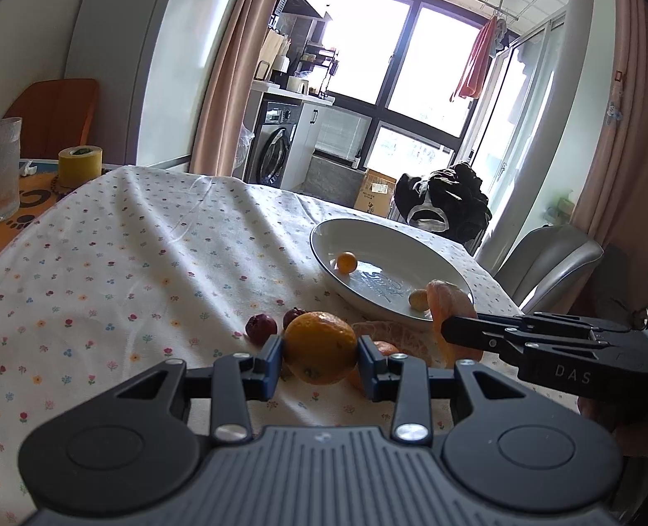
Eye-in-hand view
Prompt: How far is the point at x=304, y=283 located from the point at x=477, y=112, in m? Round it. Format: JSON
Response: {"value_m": 2.60}

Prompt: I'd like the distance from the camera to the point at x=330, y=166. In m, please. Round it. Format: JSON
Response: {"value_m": 2.79}

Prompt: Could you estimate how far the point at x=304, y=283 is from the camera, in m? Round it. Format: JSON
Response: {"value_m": 0.32}

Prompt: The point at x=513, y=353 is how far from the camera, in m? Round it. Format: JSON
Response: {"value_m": 0.14}

